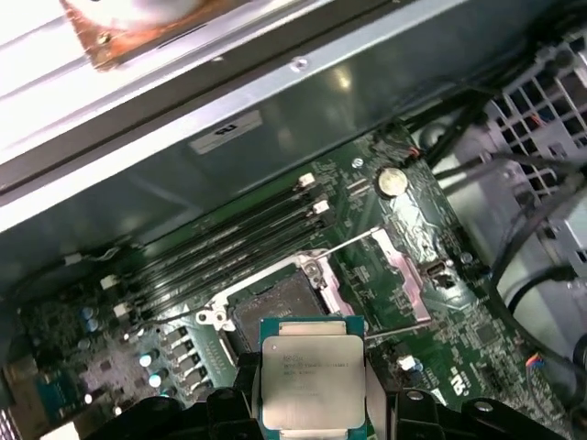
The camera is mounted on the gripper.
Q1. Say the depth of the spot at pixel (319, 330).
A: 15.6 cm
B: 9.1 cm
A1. A

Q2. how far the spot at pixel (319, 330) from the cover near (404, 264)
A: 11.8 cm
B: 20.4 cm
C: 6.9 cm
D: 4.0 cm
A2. A

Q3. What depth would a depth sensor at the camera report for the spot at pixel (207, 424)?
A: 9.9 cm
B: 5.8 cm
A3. A

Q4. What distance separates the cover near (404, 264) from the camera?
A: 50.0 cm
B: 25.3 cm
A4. B

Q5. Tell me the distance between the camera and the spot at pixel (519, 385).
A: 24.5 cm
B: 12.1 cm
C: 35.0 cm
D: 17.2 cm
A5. A

